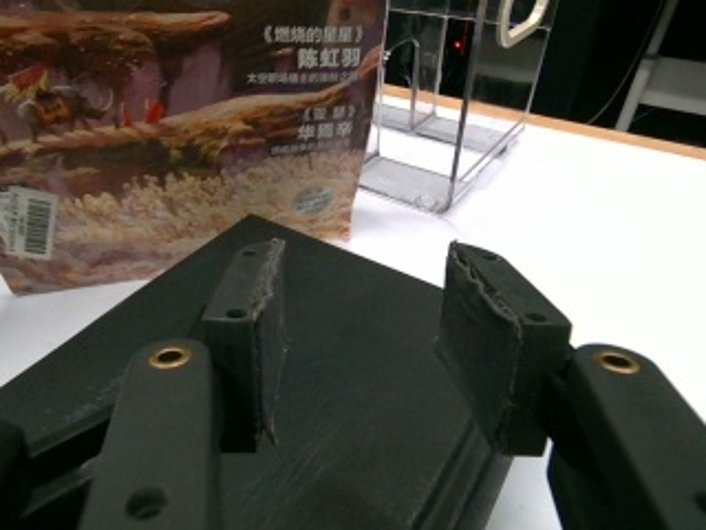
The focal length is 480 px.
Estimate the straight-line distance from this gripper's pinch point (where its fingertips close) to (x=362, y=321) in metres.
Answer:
0.069

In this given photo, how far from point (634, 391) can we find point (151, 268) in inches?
9.54

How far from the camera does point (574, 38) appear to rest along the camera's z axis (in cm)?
145.5

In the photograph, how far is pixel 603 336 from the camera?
0.751ft

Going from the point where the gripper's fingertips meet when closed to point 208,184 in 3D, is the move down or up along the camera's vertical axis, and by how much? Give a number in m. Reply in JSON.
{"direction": "up", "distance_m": 0.047}

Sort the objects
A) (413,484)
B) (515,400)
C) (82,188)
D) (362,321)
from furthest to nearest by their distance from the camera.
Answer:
(82,188) → (362,321) → (413,484) → (515,400)

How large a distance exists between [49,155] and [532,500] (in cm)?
23.7

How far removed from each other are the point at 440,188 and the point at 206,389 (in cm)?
28.8

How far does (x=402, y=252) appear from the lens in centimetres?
27.7

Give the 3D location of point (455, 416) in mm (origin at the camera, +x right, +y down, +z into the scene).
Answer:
(31, 46, 149)

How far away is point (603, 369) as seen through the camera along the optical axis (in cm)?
6.7

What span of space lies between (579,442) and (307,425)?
0.093 meters

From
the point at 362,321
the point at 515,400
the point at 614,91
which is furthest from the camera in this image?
the point at 614,91

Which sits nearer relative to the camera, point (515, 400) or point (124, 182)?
point (515, 400)

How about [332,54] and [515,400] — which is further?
[332,54]

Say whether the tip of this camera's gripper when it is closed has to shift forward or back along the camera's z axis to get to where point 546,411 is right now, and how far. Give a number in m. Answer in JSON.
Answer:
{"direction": "back", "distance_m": 0.038}

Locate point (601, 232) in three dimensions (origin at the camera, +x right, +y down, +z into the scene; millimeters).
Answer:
(148, -19, 295)

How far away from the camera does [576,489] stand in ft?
0.222

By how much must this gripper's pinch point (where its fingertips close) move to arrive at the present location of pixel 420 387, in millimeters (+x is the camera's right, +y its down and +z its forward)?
(19, 33, 44)

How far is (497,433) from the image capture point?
8.1 centimetres

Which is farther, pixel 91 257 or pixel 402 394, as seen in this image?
pixel 91 257

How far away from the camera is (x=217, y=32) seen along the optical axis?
0.199m

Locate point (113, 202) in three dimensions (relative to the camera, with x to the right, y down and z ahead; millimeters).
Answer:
(-117, -31, 226)

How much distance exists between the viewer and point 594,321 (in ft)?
0.779

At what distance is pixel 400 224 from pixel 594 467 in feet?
0.793

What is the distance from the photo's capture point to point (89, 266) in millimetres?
242

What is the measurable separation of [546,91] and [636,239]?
1501mm
